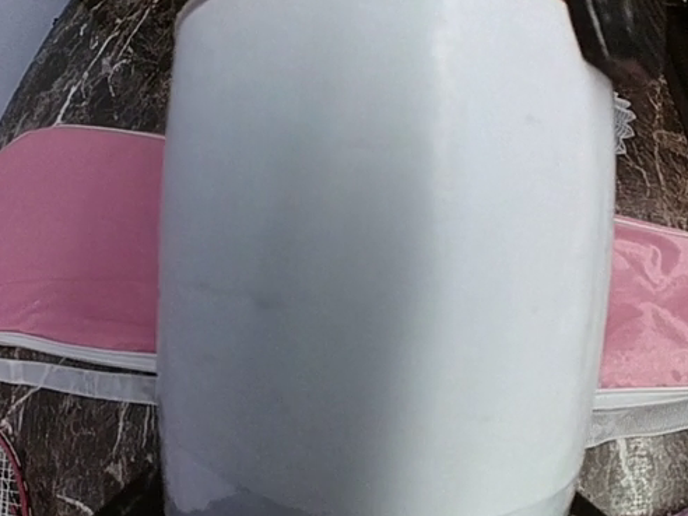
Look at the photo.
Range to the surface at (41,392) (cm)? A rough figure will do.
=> 30 cm.
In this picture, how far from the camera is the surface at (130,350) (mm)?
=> 269 mm.
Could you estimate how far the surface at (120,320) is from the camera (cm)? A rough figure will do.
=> 28 cm.
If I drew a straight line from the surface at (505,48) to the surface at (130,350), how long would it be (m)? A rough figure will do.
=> 0.28 m.
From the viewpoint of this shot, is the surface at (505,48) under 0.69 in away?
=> No.
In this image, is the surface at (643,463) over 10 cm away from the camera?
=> Yes.
